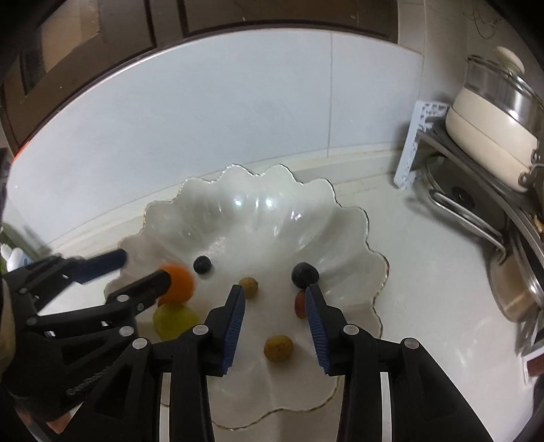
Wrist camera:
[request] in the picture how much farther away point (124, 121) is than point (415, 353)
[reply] Roughly 12.1 centimeters farther from the camera.
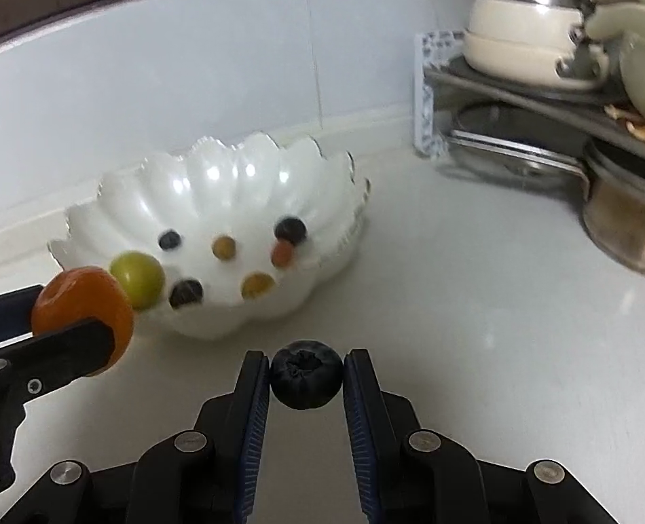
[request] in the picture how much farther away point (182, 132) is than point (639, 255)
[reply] Roughly 13.8 centimeters farther from the camera.
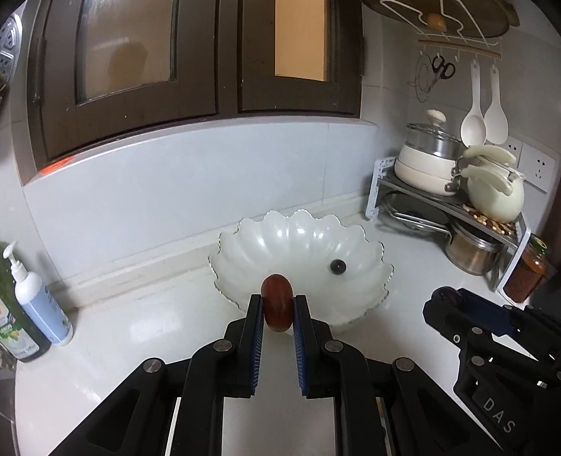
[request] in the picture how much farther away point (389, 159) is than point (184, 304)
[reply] Roughly 18.2 centimeters farther from the camera.
